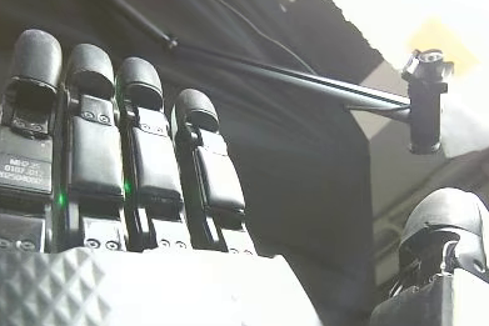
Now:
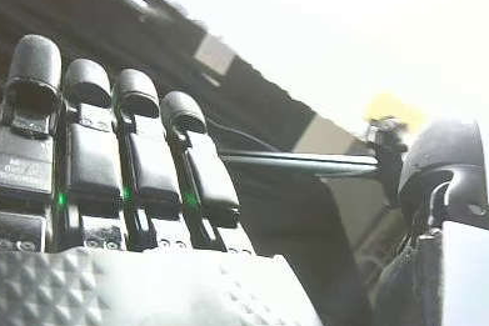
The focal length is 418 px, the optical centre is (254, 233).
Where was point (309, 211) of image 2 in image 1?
[338, 156]
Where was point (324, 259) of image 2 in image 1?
[341, 206]
